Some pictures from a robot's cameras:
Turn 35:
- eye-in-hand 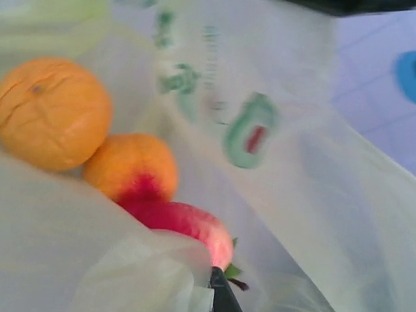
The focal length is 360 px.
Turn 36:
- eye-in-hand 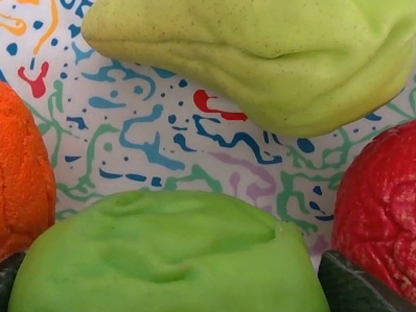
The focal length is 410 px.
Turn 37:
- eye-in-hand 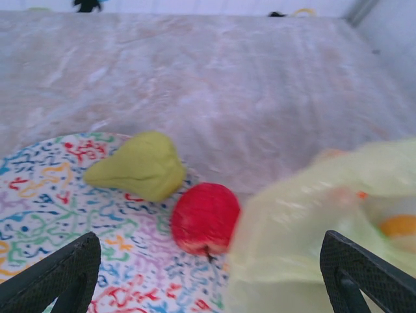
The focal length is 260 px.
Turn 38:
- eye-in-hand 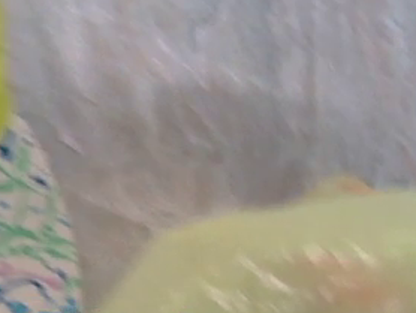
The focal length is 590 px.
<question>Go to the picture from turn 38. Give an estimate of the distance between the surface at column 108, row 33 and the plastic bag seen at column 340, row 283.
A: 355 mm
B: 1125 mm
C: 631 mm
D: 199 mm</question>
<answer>D</answer>
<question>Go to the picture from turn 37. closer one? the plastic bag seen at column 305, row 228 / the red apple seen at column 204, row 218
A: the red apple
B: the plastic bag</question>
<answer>B</answer>
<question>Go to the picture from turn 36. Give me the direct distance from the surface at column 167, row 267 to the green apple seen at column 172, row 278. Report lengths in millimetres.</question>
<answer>2 mm</answer>
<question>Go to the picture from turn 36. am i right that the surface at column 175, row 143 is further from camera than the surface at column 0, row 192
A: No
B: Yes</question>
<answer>B</answer>
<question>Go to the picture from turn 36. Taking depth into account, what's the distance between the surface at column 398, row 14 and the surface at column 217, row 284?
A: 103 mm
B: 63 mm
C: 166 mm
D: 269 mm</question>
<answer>B</answer>
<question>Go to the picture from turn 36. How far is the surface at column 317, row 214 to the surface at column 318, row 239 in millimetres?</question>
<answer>8 mm</answer>
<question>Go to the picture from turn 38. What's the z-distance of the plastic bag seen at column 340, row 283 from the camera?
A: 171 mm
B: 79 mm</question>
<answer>A</answer>
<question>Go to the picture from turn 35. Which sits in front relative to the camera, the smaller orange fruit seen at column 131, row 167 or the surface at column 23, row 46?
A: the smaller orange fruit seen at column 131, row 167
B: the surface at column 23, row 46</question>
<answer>A</answer>
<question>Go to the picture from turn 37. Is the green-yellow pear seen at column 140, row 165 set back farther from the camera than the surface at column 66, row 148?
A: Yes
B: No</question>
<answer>B</answer>
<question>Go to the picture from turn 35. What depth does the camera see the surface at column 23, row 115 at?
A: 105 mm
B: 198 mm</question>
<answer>B</answer>
